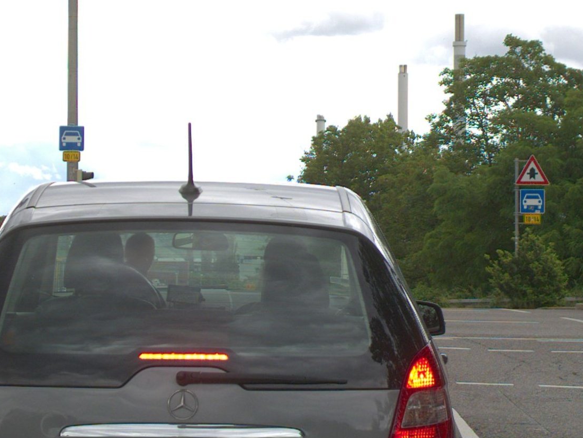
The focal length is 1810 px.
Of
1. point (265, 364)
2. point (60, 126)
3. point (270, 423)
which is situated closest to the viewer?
point (270, 423)

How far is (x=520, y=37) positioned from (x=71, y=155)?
118 feet

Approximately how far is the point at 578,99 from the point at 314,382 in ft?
220

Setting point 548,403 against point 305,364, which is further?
point 548,403

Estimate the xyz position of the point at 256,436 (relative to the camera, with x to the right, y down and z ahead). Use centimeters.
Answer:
(-10, 60, 505)

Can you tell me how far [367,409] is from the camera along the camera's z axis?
516 cm

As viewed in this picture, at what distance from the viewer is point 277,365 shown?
217 inches

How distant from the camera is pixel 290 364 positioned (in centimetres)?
549

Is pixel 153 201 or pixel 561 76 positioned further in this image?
pixel 561 76

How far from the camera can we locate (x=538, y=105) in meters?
72.2

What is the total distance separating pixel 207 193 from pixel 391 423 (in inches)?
39.5

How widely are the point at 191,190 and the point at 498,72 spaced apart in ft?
230

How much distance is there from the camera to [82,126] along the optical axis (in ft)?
143

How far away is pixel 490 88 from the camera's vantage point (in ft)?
239

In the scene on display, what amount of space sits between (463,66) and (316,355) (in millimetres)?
71886

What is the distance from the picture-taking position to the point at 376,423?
5.11 m

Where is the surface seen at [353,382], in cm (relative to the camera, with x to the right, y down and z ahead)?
(18, 46, 518)

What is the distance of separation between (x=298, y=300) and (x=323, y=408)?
12.2 inches

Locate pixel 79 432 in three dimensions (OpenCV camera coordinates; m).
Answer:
(-0.59, 0.59, 5.06)

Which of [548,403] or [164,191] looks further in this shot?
[548,403]

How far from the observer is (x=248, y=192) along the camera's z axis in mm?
5586

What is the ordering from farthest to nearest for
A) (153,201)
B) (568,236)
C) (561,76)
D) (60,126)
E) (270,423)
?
(561,76), (568,236), (60,126), (153,201), (270,423)

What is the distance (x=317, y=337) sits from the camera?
552 centimetres
